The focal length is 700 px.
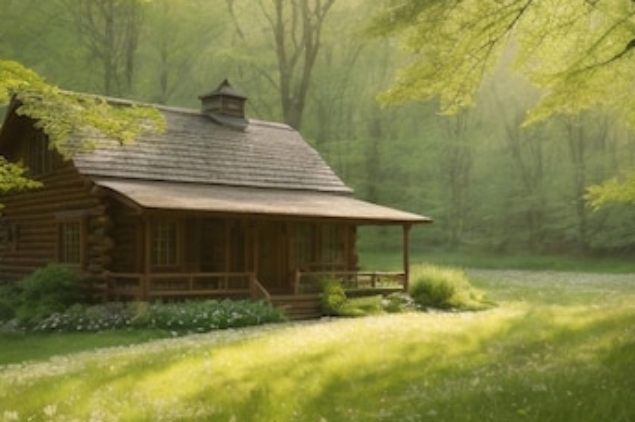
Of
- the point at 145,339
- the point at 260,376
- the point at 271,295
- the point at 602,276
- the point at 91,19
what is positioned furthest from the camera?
the point at 91,19

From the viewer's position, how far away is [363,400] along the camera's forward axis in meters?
6.90

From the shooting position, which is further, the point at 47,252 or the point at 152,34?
the point at 152,34

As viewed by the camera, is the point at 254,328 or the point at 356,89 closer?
the point at 254,328

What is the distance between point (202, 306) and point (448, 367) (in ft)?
43.0

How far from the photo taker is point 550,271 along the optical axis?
45.3m

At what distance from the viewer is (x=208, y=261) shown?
25.9 meters

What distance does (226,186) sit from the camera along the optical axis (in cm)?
2710

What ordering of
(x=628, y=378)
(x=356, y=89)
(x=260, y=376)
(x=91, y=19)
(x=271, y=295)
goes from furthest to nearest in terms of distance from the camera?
(x=356, y=89) > (x=91, y=19) > (x=271, y=295) > (x=260, y=376) > (x=628, y=378)

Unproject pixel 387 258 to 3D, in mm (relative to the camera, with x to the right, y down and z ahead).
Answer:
(4953, 3432, 49871)

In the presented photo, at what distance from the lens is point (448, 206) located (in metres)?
56.7

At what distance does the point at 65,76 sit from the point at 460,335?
1829 inches

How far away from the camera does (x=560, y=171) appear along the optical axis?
54178mm

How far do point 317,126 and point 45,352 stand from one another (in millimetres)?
47132

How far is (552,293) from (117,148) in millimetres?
17834

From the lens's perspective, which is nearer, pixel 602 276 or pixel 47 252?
pixel 47 252

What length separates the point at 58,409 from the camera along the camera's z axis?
7271mm

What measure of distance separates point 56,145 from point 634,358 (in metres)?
13.3

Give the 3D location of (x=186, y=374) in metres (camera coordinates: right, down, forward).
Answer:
(-1.78, 2.22, 9.17)

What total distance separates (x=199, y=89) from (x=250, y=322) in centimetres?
4432

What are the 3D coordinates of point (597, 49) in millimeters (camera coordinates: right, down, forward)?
(5894, -3388, 15531)

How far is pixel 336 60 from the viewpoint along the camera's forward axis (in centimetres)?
6131

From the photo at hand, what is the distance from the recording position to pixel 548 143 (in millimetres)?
57582
